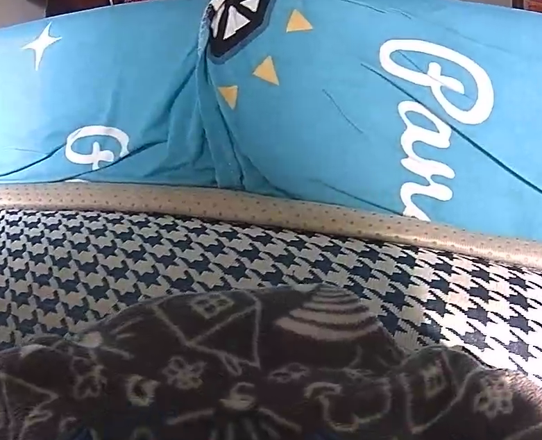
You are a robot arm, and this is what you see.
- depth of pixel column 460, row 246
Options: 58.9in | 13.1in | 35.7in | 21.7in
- 13.1in
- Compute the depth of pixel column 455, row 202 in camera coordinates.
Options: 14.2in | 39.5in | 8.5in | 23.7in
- 14.2in
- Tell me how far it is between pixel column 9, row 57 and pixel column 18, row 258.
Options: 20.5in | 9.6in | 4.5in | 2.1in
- 9.6in
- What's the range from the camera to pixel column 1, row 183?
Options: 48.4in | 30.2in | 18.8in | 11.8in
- 18.8in
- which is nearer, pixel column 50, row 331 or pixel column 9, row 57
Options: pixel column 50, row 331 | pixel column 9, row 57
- pixel column 50, row 331
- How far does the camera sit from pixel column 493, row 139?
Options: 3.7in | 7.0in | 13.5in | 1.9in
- 13.5in
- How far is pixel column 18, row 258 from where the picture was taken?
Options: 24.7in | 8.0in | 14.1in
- 14.1in
